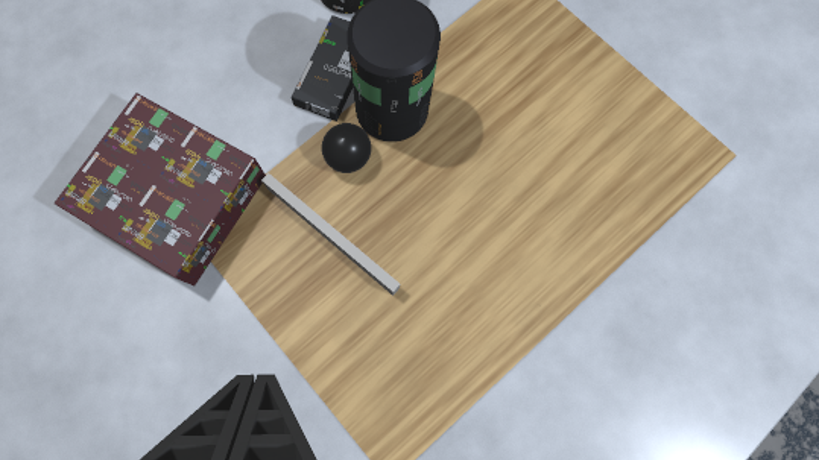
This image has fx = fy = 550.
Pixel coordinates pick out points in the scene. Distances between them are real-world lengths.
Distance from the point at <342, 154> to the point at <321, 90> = 7.6 cm
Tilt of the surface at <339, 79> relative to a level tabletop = 1°
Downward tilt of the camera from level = 76°
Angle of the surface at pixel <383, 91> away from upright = 0°
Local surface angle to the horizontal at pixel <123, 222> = 0°
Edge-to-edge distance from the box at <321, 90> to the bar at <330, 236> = 7.4 cm
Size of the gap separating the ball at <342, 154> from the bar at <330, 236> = 3.9 cm
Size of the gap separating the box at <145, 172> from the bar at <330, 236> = 0.7 cm
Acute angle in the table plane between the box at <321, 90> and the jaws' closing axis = 66°
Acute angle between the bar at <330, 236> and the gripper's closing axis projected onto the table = 42°
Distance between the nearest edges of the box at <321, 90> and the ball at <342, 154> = 1.5 cm
